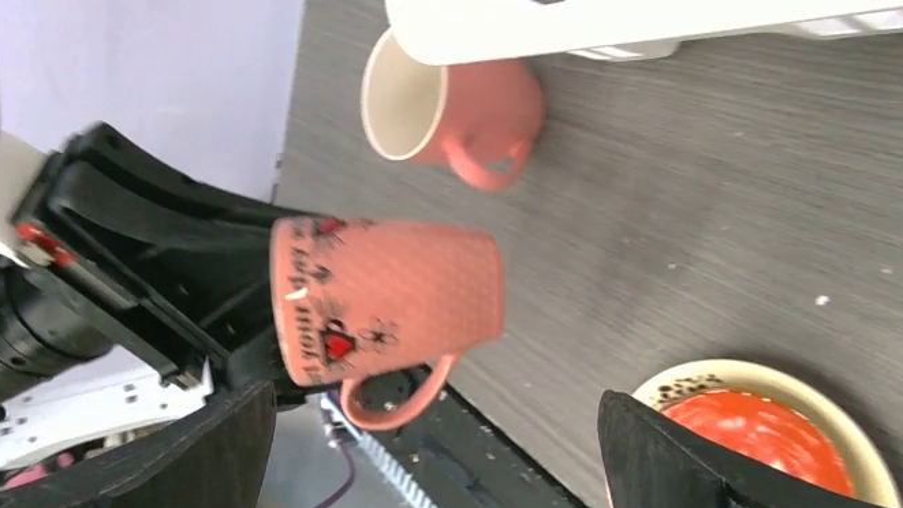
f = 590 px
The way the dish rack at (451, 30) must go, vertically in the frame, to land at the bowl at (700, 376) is down.
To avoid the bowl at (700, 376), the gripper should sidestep left.
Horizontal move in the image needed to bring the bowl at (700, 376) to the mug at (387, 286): left.
